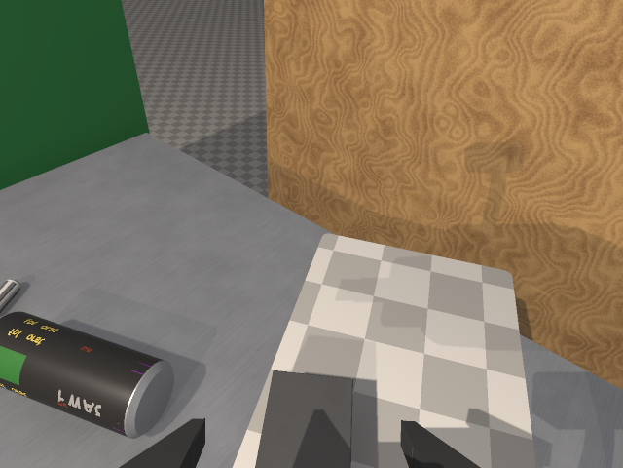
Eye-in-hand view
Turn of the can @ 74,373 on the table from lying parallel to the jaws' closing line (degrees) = 18
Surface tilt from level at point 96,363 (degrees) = 2
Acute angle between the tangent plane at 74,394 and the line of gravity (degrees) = 38
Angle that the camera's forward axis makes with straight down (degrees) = 50
